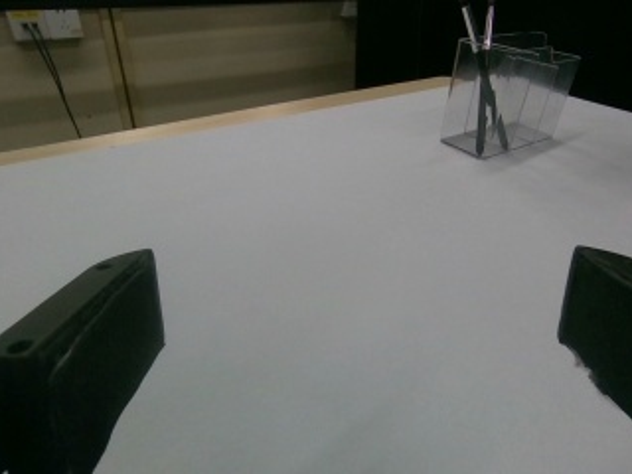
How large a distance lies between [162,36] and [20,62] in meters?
0.413

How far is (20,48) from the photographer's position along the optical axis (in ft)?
3.825

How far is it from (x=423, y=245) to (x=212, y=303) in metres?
0.144

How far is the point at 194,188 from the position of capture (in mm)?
345

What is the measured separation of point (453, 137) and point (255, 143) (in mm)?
199

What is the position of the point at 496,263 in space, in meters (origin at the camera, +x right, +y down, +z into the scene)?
(0.118, 0.017, 0.278)

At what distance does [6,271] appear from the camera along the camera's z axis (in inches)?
9.98

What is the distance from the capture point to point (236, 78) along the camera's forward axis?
1.580m

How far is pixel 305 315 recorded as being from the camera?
0.233 metres

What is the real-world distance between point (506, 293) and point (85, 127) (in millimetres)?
1457

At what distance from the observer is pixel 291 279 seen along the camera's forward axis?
0.258m

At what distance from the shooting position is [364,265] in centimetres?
27.1

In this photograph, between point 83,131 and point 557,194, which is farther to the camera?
point 83,131

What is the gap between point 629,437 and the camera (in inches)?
7.09

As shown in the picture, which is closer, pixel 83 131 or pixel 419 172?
pixel 419 172

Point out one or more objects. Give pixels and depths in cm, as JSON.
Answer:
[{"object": "organizer", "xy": [510, 93], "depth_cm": 38.6}]

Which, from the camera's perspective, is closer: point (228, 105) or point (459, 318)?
point (459, 318)

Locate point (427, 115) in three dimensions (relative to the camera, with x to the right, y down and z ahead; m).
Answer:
(0.135, -0.147, 0.517)
